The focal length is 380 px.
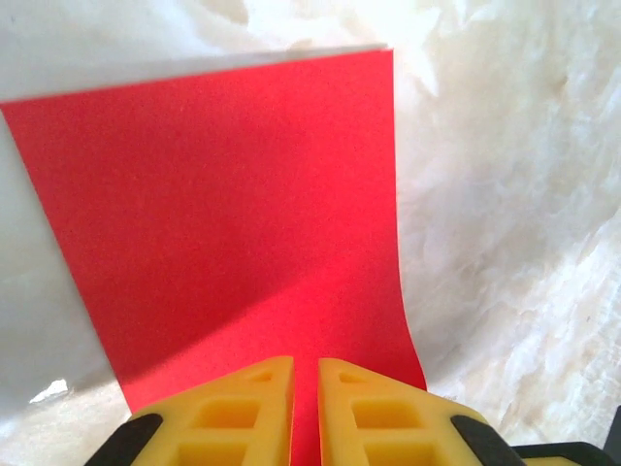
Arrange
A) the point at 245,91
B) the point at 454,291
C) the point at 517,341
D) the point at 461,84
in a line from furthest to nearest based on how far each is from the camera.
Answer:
the point at 517,341 → the point at 454,291 → the point at 461,84 → the point at 245,91

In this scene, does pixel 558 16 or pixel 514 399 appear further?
pixel 514 399

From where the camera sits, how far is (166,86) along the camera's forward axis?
0.083 metres

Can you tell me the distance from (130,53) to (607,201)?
266mm

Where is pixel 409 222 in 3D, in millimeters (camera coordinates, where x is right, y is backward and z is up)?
(38, -137, 5)

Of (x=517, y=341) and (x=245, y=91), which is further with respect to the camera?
(x=517, y=341)

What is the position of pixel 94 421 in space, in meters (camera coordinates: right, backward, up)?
(-0.052, -0.094, -0.046)

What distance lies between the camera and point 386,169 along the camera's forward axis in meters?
0.124

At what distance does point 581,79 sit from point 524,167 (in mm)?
53

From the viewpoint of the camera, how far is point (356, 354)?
0.460 feet

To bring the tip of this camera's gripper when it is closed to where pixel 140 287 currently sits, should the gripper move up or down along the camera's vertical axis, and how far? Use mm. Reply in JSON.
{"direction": "up", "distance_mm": 22}

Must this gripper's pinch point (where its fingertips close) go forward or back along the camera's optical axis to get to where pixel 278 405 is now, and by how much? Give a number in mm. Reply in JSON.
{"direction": "back", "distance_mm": 26}

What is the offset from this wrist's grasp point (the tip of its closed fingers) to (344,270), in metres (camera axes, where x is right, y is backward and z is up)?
(0.013, -0.032, 0.023)

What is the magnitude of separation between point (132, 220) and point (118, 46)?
0.119ft

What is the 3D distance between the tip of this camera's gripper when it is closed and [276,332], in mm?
26

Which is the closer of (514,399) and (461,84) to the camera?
(461,84)

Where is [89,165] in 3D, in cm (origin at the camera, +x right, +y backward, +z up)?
(-4.5, -7.9, 1.5)

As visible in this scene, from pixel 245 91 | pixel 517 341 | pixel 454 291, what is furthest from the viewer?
pixel 517 341

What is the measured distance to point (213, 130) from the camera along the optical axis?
0.298ft

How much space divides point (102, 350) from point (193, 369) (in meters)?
0.025

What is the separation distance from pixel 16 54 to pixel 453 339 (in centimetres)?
17.9

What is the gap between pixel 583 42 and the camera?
0.167 m

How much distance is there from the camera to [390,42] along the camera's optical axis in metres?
0.112

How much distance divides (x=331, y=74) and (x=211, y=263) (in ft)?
0.198

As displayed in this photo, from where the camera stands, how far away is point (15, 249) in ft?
0.250

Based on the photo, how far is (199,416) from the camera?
6.8cm

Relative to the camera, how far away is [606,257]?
0.824 ft
